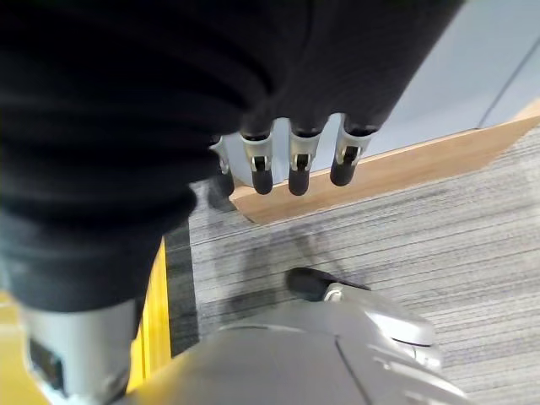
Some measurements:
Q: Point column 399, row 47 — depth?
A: Approximately 0.071 m.
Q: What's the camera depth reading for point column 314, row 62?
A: Approximately 0.073 m.
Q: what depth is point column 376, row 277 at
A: Approximately 0.557 m.
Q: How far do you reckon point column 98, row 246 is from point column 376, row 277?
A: Approximately 0.588 m.
